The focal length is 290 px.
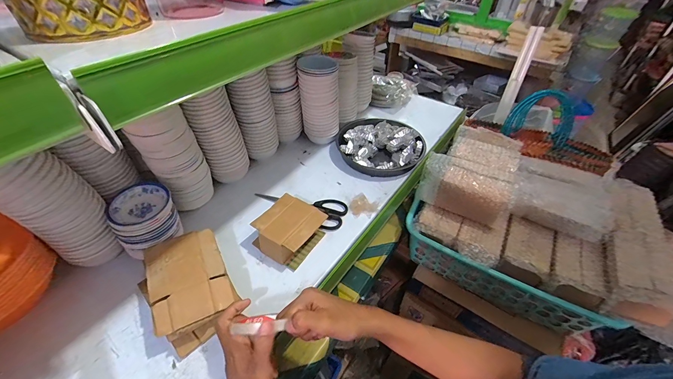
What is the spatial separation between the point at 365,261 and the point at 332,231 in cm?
15.2

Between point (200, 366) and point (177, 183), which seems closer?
point (200, 366)

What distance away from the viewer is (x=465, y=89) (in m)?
2.287

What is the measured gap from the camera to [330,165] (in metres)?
0.699

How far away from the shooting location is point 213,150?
0.566 m

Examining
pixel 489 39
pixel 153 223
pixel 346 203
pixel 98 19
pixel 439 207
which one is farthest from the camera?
pixel 489 39

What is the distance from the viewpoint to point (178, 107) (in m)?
0.471

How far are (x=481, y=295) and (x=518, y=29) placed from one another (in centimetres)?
194.9

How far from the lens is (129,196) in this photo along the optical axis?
18.80 inches

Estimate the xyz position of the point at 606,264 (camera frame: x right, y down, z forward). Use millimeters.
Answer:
(501, 138, 539)

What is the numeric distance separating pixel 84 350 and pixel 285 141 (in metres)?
0.529

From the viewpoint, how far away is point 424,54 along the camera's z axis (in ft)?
7.485

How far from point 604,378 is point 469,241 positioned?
327 mm

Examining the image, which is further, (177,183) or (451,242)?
(451,242)

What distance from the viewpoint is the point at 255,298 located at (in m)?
0.461

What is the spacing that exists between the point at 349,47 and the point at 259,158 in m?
0.381

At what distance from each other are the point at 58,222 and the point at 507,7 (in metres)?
2.519

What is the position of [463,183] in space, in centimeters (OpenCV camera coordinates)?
(26.0, -1.3, 59.9)

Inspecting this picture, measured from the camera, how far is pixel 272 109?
2.143 ft

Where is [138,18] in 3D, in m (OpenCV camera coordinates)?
(-0.180, -0.155, 0.264)

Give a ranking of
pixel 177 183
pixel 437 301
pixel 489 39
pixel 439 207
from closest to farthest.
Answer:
pixel 177 183 → pixel 439 207 → pixel 437 301 → pixel 489 39

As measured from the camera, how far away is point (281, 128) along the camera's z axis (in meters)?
0.703

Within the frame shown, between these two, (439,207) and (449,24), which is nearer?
(439,207)
